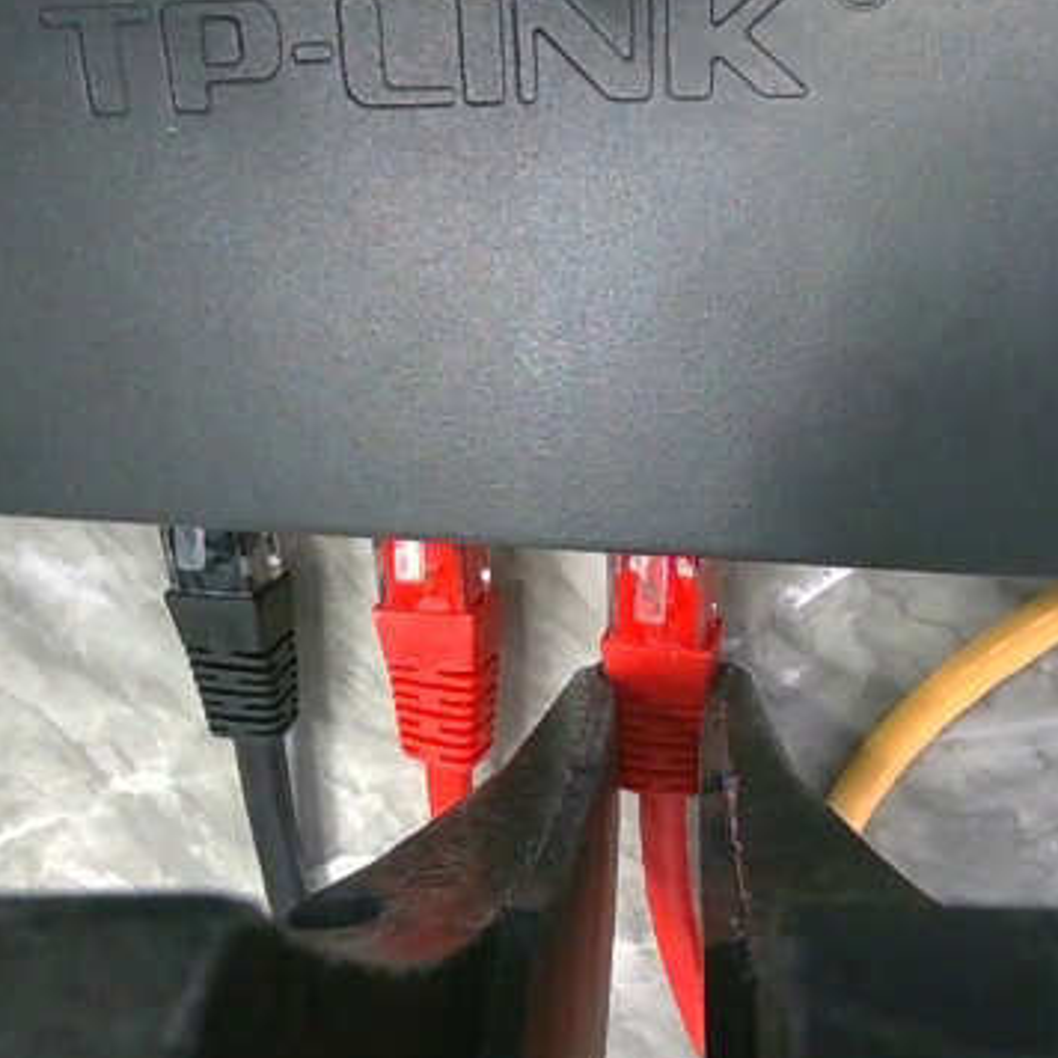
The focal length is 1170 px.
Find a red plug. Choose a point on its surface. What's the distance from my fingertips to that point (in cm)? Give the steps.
Where the fingertips would meet: at (660, 695), depth ≈ 14.9 cm
Red plug: at (438, 613), depth ≈ 13.8 cm
Forward = object depth − fingertip depth = 13.8 − 14.9 = -1.1 cm
Right of the fingertips ≈ -2.6 cm
Down from the fingertips ≈ -1.1 cm
Total distance = √(forward² + right² + down²) = √((-1.1)² + (-2.6)² + (-1.1)²) = 3.0 cm
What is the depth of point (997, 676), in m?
0.139
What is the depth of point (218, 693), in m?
0.152
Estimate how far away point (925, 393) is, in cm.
11.1
